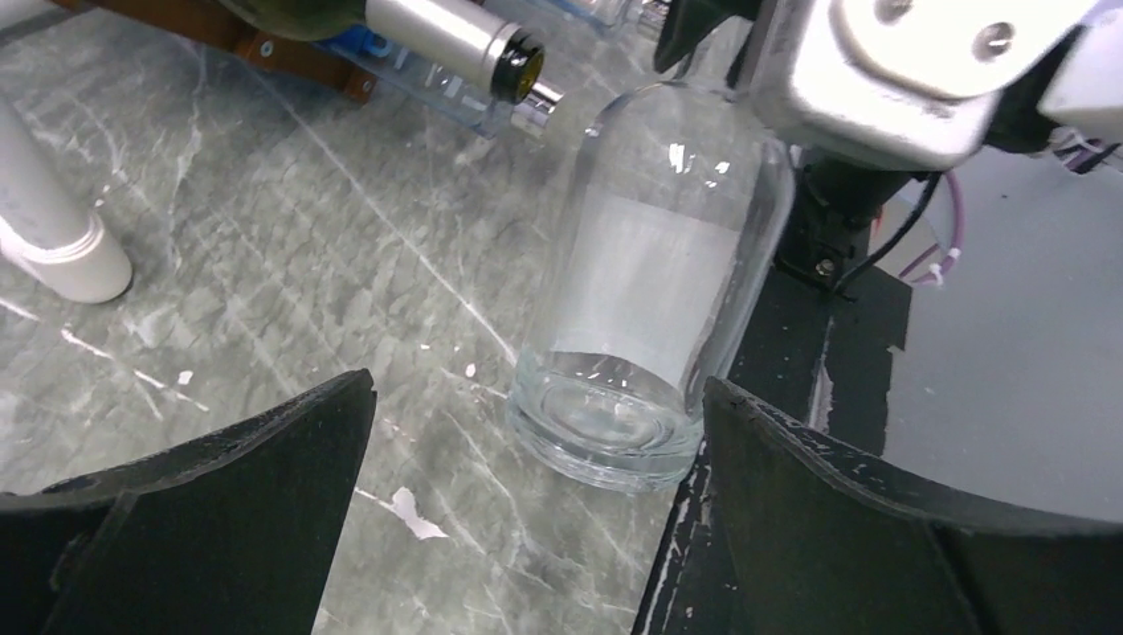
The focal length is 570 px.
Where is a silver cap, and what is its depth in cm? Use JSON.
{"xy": [535, 111], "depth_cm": 32.7}
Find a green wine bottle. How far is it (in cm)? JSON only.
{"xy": [450, 29], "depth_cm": 21.9}
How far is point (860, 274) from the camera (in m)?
0.43
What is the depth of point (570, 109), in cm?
44.9
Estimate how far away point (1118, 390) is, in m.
0.45
